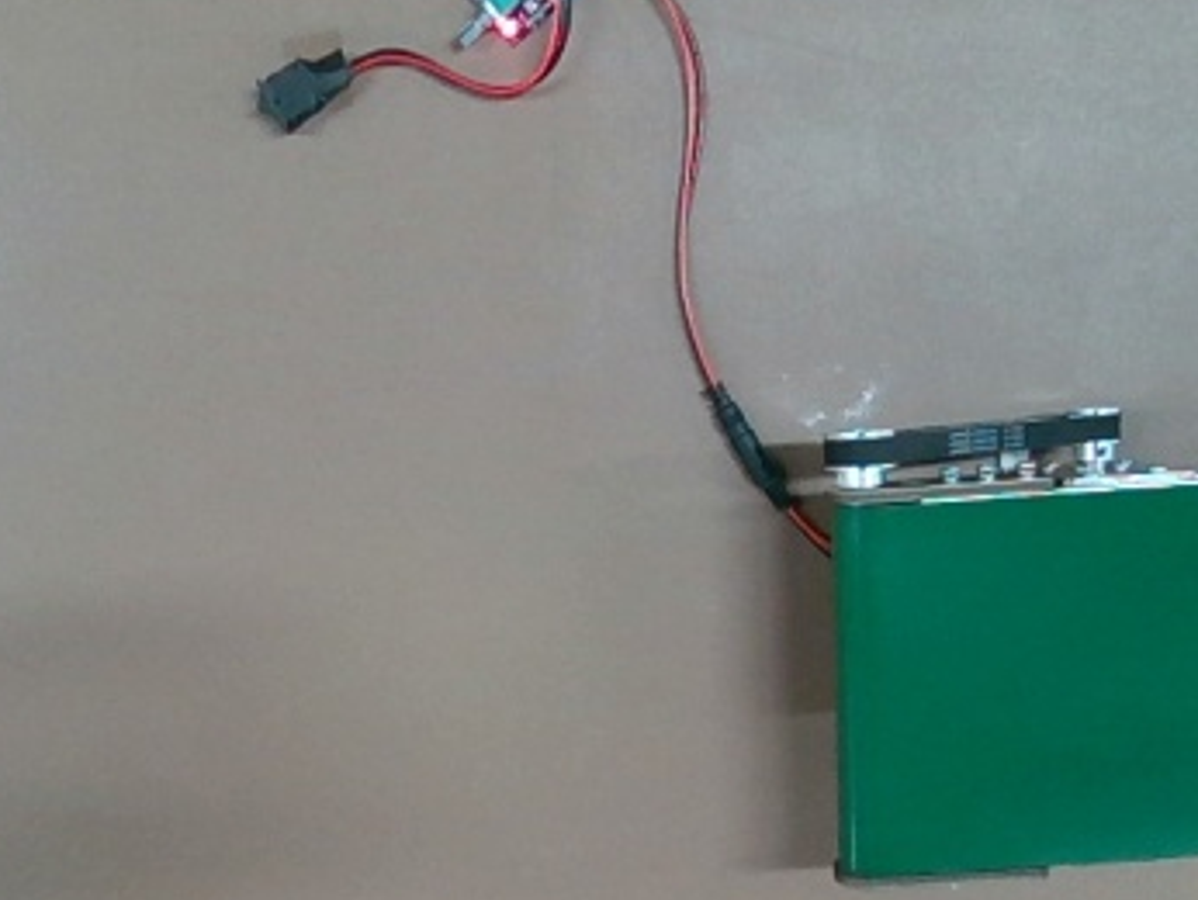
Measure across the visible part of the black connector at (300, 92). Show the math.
Real span: about 3.8 cm
Edge pixels: (261, 112), (348, 69)
Apparent span = sqrt((348 - 261)^2 + (112 - 69)^2) = 97 px
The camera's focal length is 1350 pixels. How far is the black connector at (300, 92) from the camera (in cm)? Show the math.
Distance = focal length * real span / apparent span = 1350 * 3.8 / 97 = 52.9 cm
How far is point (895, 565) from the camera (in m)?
0.507
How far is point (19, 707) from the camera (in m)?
0.592
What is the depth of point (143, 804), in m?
0.600
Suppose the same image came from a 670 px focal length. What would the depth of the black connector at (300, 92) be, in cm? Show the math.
Distance = focal length * real span / apparent span = 670 * 3.8 / 97 = 26.2 cm
